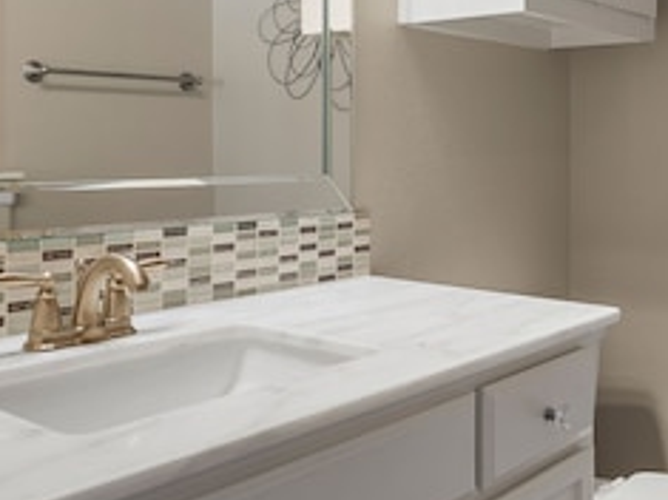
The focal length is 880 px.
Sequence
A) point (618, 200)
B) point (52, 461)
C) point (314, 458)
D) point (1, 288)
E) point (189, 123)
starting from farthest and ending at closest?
point (618, 200) → point (189, 123) → point (1, 288) → point (314, 458) → point (52, 461)

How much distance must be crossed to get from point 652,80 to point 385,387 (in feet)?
5.09

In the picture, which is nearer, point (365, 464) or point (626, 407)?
point (365, 464)

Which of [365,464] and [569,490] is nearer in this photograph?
[365,464]

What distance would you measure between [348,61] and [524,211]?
0.72 m

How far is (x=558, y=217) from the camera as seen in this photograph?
2342 mm

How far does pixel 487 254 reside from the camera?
82.6 inches

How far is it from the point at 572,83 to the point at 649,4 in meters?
0.40

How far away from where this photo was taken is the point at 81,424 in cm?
115

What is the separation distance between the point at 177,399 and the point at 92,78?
1.66 feet

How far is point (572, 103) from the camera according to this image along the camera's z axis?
2.34 meters

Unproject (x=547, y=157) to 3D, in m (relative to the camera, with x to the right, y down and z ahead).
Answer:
(0.57, -0.25, 2.28)

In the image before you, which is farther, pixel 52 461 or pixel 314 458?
pixel 314 458

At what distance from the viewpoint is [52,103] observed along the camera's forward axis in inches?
52.8

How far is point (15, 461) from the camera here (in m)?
0.77

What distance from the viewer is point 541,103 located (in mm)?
2242

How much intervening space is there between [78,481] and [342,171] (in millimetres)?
1086

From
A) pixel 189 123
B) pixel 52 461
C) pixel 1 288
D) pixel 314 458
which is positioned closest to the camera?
pixel 52 461

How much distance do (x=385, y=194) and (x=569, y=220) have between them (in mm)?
777

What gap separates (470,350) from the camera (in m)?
1.11

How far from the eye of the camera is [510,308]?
4.52 feet

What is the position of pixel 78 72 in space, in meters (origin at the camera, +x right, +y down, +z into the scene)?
(-0.38, -0.27, 1.36)

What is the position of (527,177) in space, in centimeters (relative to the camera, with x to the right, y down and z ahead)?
(50, -19, 221)
